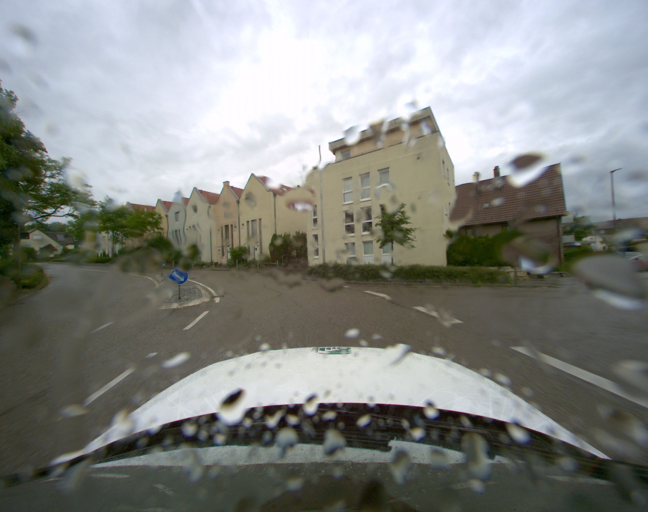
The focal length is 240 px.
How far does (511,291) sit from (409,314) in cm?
656

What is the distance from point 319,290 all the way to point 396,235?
6218 mm

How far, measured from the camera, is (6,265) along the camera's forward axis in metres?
23.3

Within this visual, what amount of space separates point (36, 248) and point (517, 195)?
9385cm

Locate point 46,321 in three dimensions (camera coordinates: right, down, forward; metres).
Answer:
(-7.99, 1.86, 7.16)

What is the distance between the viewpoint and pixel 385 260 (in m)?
19.2

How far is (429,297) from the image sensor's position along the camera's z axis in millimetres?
7911

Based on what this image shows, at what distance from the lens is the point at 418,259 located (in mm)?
17611

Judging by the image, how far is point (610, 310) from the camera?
5946 mm

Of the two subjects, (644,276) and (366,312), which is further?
(644,276)

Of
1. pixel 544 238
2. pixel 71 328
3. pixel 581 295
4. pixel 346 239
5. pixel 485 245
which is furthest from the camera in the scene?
pixel 544 238

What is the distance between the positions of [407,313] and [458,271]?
24.6 ft

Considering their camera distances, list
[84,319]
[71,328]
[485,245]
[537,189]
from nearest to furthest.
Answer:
[71,328], [84,319], [485,245], [537,189]

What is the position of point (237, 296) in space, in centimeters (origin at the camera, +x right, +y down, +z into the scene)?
(-344, 158, 972)

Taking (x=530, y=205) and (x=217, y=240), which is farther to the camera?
(x=217, y=240)

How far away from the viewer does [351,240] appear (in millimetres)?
20672

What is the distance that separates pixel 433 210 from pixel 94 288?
21306mm

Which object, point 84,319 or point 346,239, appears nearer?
point 84,319

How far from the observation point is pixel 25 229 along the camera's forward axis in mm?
17334

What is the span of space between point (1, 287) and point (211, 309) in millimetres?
16065

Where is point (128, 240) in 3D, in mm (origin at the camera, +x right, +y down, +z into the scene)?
(-33233, -2614, 41865)

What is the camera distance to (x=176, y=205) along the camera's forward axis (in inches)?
1416

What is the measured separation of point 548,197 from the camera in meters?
23.1
